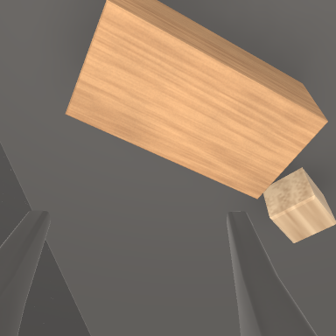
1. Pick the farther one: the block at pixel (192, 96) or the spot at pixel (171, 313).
spot at pixel (171, 313)
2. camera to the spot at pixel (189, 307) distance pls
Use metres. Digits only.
0.339
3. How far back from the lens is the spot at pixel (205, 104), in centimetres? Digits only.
15.5
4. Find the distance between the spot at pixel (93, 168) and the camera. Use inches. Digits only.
9.4
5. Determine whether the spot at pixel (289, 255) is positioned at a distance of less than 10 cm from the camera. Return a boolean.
False
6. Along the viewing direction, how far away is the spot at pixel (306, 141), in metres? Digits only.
0.164
